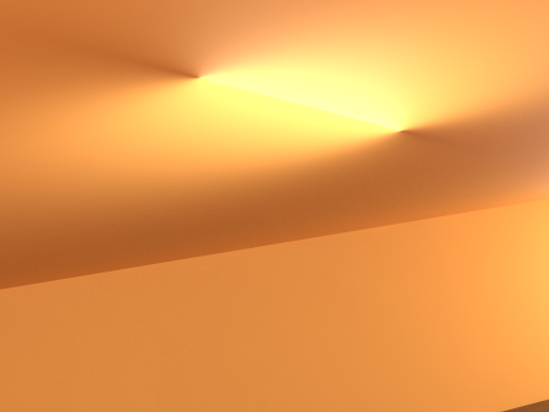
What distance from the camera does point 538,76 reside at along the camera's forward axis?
4414 mm

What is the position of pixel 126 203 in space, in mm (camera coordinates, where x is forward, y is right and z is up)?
(5338, -723, 11)

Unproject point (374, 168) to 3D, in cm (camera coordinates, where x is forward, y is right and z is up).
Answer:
(587, 54, 20)

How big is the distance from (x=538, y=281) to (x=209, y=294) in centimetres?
303

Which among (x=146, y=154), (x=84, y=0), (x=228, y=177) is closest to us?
(x=84, y=0)

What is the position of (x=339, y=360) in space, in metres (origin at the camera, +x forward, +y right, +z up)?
(8.57, 0.52, -1.22)

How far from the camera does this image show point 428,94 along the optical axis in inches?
170

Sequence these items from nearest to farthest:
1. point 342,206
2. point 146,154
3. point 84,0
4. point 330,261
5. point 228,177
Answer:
point 84,0 < point 146,154 < point 228,177 < point 342,206 < point 330,261

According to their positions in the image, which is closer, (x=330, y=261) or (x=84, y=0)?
(x=84, y=0)

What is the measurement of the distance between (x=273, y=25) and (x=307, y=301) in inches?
225

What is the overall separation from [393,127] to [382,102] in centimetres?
58

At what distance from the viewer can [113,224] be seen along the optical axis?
5892 millimetres

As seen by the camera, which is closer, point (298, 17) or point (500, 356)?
point (298, 17)

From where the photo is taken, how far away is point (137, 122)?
3.79 meters

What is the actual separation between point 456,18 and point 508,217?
633cm

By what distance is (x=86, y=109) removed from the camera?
3483mm

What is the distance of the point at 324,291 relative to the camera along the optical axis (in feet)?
28.4

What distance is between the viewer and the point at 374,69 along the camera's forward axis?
3.74m

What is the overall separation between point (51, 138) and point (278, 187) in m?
2.22

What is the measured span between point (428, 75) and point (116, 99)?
1.20 metres

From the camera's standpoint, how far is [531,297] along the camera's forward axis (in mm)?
9359

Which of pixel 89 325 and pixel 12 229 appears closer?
pixel 12 229

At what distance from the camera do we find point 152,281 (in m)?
8.15
